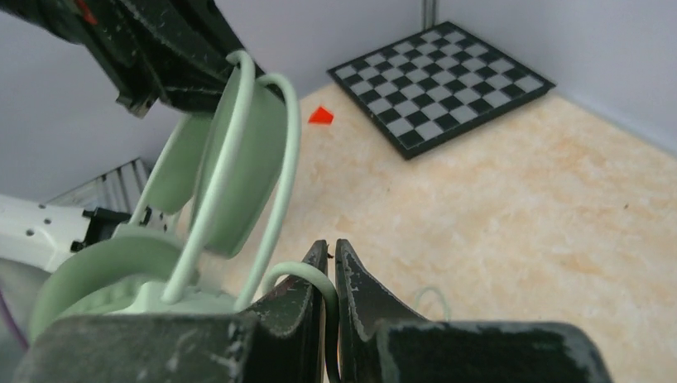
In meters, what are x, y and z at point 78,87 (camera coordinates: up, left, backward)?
(0.172, 0.429, -0.590)

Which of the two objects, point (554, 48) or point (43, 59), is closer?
point (43, 59)

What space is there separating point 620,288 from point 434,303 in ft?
0.730

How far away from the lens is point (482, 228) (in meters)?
0.502

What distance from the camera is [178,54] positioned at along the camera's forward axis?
0.637 ft

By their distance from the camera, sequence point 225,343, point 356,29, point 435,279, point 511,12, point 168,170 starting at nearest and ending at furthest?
point 225,343 → point 168,170 → point 435,279 → point 511,12 → point 356,29

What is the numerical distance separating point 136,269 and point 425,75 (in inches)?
24.63

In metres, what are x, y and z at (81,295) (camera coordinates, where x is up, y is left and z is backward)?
(-0.066, 0.162, -0.224)

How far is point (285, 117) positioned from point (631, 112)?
63.3 centimetres

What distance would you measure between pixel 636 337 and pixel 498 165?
0.281 metres

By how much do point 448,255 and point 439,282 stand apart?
0.141ft

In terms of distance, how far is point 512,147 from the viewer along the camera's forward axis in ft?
1.918

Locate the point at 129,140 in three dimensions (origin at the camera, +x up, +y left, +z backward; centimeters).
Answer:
(9.8, 40.1, -68.7)

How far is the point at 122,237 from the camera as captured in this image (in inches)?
9.81

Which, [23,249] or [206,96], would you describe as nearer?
[206,96]

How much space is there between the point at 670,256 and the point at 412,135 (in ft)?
1.246

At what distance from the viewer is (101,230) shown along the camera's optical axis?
41.2 centimetres

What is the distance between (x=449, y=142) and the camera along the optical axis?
2.013 feet

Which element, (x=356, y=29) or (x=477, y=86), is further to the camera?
(x=356, y=29)

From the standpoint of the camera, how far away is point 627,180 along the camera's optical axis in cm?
51.2

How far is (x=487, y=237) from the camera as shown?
49.1 cm

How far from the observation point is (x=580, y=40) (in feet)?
1.932

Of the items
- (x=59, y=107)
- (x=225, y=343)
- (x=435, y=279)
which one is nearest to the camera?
(x=225, y=343)
